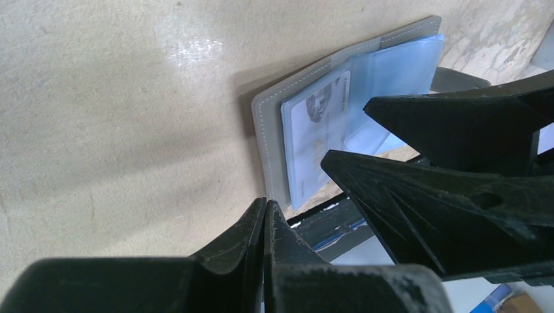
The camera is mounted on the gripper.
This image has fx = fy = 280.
**How far would I have to move to get from the spot at pixel x=272, y=88 to the spot at pixel x=451, y=32 in a straight line? I need it in centimetres. Round it. Tell me briefly.**
I get 17 centimeters.

**How far would I have to move to get from the spot at pixel x=110, y=14 to the spot at pixel x=205, y=94 in a straight line? I need it in centimetres. Round it. Tell me briefly.**
I get 5 centimeters.

**How far would I have to move to get from the spot at pixel x=313, y=182 to the spot at pixel x=294, y=197 in a straight line? I need it in centimetres. Round it. Tell me briefly.**
I get 2 centimeters.

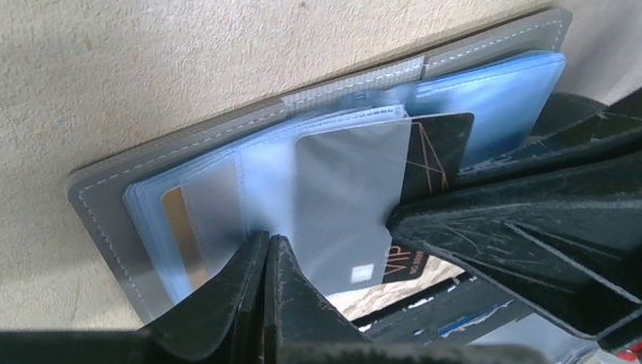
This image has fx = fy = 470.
**How far would I have to move to get from the spot at pixel x=299, y=215 to the spot at pixel x=635, y=267 in a straight line? I need it in centimetres. Round it. Tell me briefly.**
I get 11 centimeters.

**How far would I have to move to get from the spot at pixel x=519, y=249 to the spot at pixel x=470, y=289 in a straight line? I need it in centimetres. Round it. Tell me briefly.**
I get 16 centimeters.

**How far would I have to move to get from the spot at pixel x=352, y=46 to the spot at pixel x=202, y=113 in a straight line? I need it in centimetres. Round it. Tell me briefly.**
I get 4 centimeters.

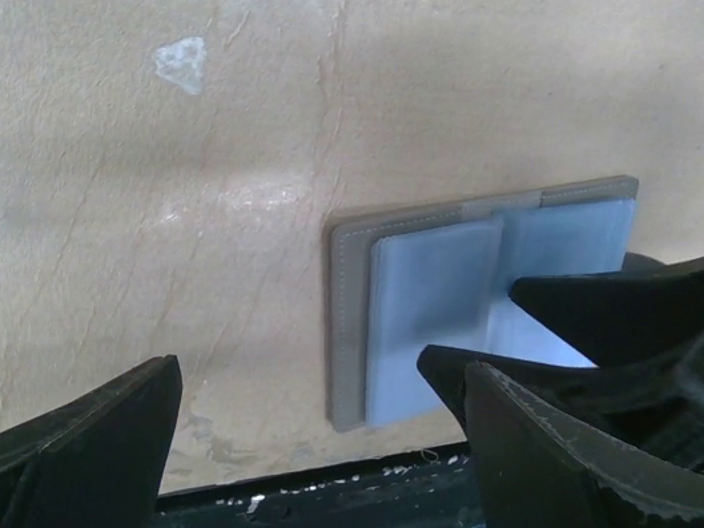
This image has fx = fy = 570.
**How far would I have to move to get from the spot at pixel x=600, y=491 to the spot at pixel x=127, y=39 in a straight line? I need it in centimetres. Round it. Tell me briefly.**
I get 17 centimeters.

**How far would I have to move to get from the spot at pixel x=582, y=104 to the spot at pixel x=312, y=53 in a straight line? I need it in centimetres. Round it. Tell me briefly.**
I get 13 centimeters.

**How far would I have to move to get from the spot at pixel x=692, y=322 to the spot at pixel x=655, y=204 in a straight line? I need it in centimetres. Round it. Tell me briefly.**
I get 10 centimeters.

